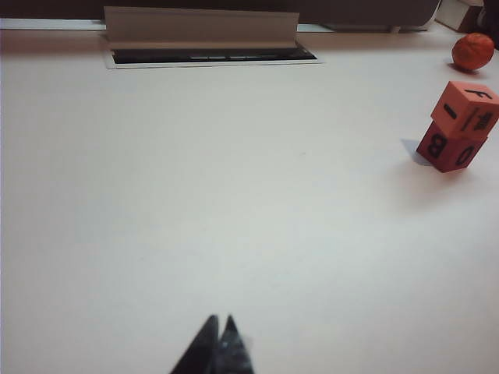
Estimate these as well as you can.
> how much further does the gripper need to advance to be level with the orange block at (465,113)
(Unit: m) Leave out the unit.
0.342
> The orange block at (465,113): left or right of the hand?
right
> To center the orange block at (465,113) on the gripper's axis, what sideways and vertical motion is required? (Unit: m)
right 0.249, then down 0.045
